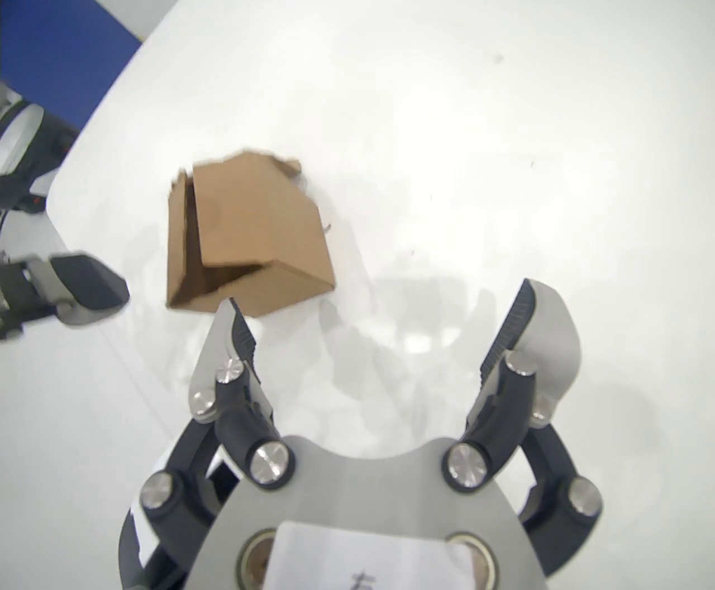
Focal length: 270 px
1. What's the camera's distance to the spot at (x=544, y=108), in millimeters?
205
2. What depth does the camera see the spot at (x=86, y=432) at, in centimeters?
26.1
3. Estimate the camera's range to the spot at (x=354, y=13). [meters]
0.279
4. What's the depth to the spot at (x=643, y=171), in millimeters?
178
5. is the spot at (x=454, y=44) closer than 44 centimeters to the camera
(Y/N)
Y.
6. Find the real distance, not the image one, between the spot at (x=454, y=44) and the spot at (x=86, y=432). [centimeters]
54.2
